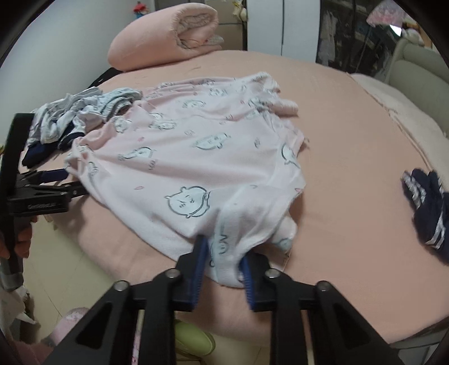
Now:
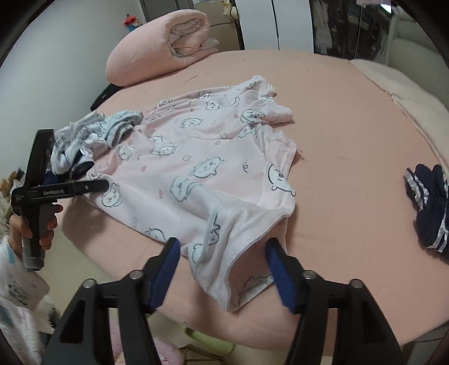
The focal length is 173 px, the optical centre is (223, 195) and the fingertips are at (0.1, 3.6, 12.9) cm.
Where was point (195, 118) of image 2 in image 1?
[198, 101]
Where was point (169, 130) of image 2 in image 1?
[171, 109]
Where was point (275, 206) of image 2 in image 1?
[288, 179]
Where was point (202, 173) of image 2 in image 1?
[206, 145]
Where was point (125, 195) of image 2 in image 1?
[117, 165]
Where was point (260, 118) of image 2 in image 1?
[267, 105]
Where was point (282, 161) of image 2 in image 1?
[290, 145]
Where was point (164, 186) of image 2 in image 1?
[163, 156]
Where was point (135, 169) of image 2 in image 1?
[131, 140]
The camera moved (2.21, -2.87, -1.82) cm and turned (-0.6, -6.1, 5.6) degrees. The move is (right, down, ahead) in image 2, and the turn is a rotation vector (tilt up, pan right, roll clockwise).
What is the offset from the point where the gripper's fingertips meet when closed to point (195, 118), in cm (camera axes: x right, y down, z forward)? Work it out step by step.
Same point in image 1: (198, 101)
Lens distortion: too large to triangulate
Depth: about 31.0 cm
Right of the camera: about -5.4 cm
Down from the camera: about -14.8 cm
From the fingertips = (right, down, depth) - fingertips = (-5.4, -14.8, 31.0) - (0.1, 3.6, 12.9) = (-5.5, -18.4, 18.1) cm
Would closing now pinch that exact spot? no
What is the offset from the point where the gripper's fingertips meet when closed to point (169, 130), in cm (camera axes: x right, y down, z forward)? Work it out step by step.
Same point in image 1: (171, 109)
Lens distortion: too large to triangulate
Depth: about 30.4 cm
Right of the camera: about -10.2 cm
Down from the camera: about -12.2 cm
From the fingertips = (right, down, depth) - fingertips = (-10.2, -12.2, 30.4) - (0.1, 3.6, 12.9) = (-10.3, -15.8, 17.5) cm
Would closing now pinch that exact spot? no
